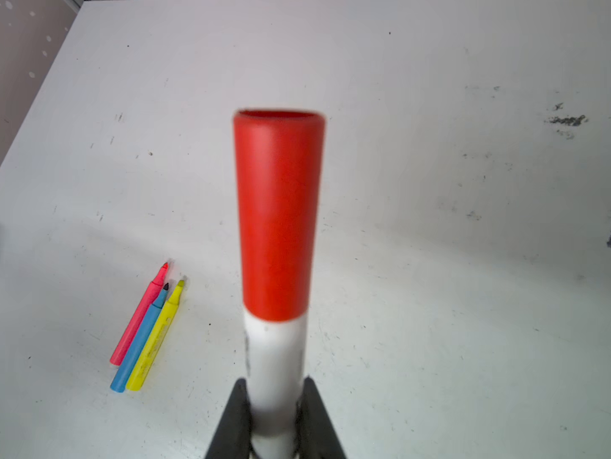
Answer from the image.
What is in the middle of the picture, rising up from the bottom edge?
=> It is a red and white tube-shaped object, held upright between your dark gripper fingers.
How far is the spot at pixel column 423, row 302 from me, looking through this camera?
=> about 0.268 m
So how much further back is the spot at pixel column 95, row 30 than the spot at pixel column 228, row 430, then?
=> about 0.419 m
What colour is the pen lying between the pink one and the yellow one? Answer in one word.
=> Blue
Between the spot at pixel column 608, row 273 and the opaque red pen cap seen at column 278, row 212, which is nearer the lens?
=> the opaque red pen cap seen at column 278, row 212
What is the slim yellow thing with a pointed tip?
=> A yellow marker pen
